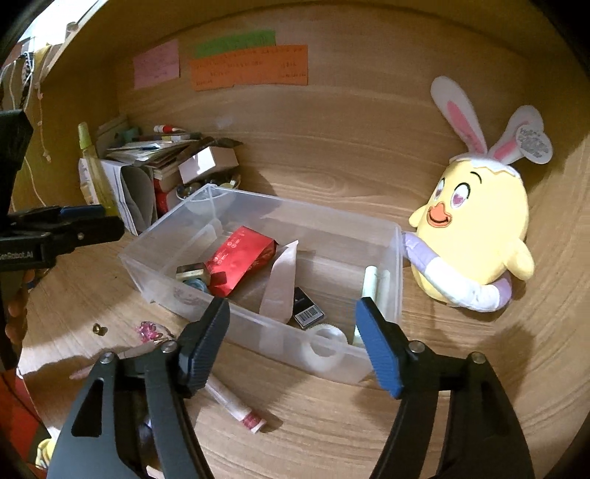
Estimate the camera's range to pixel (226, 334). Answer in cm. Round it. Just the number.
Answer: 20
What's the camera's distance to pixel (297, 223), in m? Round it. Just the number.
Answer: 0.28
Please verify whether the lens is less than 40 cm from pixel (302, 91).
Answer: yes
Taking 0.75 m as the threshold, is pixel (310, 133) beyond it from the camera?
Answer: no
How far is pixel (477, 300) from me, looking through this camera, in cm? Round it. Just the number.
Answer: 15
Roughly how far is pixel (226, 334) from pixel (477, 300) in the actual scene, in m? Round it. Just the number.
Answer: 0.24
